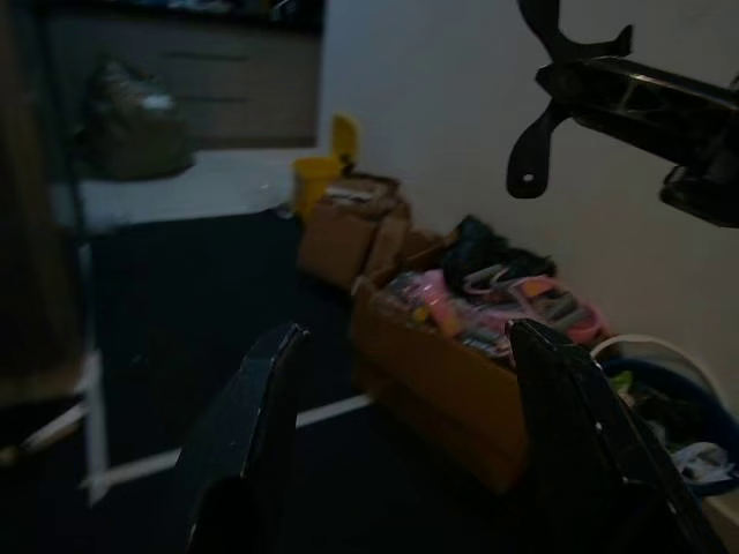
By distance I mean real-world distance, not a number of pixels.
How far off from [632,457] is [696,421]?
108.8 centimetres

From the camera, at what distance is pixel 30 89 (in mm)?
954

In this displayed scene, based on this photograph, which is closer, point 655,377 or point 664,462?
point 664,462

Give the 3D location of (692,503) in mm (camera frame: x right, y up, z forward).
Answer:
(43, -31, 63)

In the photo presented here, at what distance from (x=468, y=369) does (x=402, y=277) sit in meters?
0.256

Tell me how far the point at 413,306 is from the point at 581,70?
81.5 cm

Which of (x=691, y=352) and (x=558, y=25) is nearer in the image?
(x=558, y=25)

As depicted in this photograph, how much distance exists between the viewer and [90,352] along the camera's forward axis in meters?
1.220

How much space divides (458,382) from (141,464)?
0.680 metres

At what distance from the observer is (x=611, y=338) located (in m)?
1.017

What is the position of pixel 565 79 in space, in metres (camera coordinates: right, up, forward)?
(0.087, 0.089, 0.213)

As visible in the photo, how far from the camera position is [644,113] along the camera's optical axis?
19.3cm

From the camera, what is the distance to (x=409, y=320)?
3.302 feet

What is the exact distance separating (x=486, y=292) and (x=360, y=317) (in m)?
0.297

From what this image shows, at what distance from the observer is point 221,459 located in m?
0.066

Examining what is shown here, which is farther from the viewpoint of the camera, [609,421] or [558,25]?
[558,25]

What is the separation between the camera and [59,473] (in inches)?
36.68

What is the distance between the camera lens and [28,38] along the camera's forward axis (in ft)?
3.375

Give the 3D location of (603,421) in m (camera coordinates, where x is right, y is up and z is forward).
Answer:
(0.035, -0.023, 0.073)

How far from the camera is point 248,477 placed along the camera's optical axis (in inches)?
2.56

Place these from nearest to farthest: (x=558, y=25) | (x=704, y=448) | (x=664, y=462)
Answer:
(x=664, y=462), (x=558, y=25), (x=704, y=448)

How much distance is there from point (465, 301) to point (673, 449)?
49.4 cm

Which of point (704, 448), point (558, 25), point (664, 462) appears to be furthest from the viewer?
point (704, 448)
